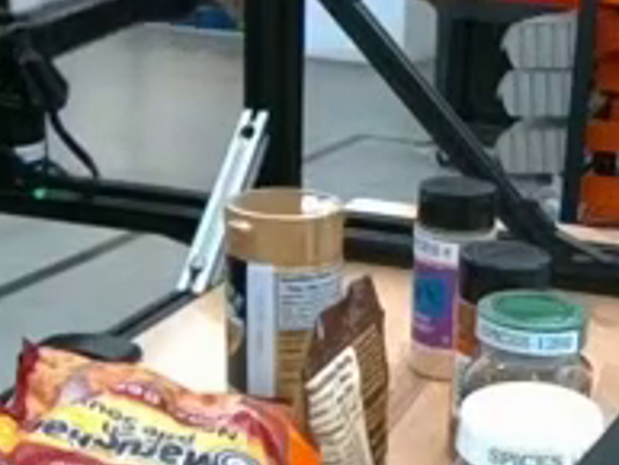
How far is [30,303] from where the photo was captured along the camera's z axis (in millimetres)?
3117

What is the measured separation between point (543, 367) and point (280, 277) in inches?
6.95

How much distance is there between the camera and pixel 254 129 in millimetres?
800

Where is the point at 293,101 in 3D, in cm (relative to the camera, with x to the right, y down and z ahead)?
(-0.7, -9.9, 80.7)

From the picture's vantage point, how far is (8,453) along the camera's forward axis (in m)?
0.42

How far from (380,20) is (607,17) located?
2.09 m

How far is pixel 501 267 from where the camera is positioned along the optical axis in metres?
0.58

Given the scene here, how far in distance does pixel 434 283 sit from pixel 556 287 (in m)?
0.21

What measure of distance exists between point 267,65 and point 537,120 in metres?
2.23

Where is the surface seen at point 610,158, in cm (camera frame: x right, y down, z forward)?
(83.8, -20.8, 277.6)

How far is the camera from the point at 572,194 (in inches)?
110.15

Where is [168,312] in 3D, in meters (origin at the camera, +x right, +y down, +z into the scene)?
(-0.085, 0.053, 0.706)

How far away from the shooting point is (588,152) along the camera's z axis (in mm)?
2806

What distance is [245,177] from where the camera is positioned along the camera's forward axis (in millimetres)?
785

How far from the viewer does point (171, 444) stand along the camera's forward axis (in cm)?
44.1

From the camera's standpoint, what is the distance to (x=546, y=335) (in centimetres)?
38.3
